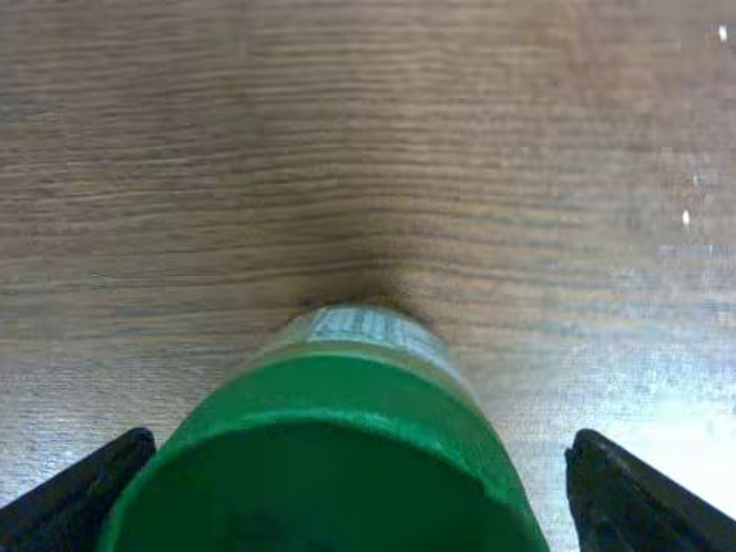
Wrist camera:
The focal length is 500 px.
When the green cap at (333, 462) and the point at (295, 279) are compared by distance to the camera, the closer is the green cap at (333, 462).
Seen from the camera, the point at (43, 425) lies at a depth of 15.4 cm.
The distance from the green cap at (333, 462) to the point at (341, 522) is 0.8 cm.
